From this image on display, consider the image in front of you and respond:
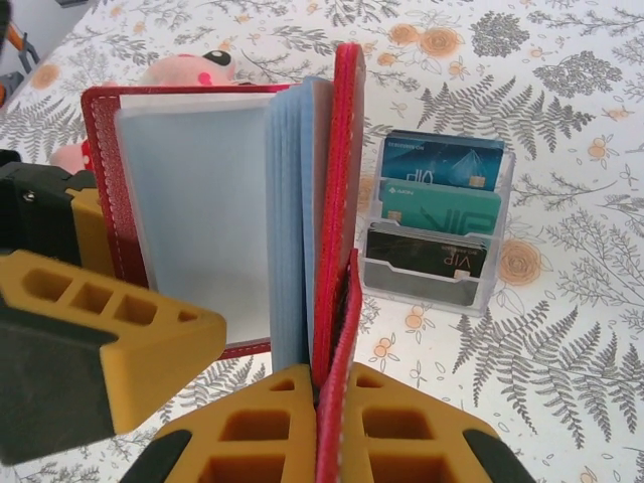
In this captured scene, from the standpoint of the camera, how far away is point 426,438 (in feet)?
0.21

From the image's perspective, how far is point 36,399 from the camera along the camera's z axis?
10.2 centimetres

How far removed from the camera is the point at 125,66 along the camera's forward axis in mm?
504

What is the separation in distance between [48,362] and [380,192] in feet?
0.86

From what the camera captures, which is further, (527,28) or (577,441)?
(527,28)

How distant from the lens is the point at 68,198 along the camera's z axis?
0.14 meters

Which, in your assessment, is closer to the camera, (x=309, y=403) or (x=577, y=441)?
(x=309, y=403)

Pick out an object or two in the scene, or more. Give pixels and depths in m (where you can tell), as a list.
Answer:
- pink plush [191,65]: 0.362 m
- clear plastic box [438,216]

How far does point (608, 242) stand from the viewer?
0.32 m

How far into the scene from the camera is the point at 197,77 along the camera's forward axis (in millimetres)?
358

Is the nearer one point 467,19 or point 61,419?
point 61,419

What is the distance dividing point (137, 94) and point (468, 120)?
13.71 inches

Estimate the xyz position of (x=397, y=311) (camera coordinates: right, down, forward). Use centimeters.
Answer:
(6.3, 6.0, 33.6)

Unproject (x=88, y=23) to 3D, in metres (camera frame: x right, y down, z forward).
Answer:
(-0.328, -0.303, 0.549)

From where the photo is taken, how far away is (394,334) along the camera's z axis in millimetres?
330

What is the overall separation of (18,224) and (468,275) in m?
0.28

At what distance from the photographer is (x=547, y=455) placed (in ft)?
0.92

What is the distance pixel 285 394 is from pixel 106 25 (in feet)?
2.09
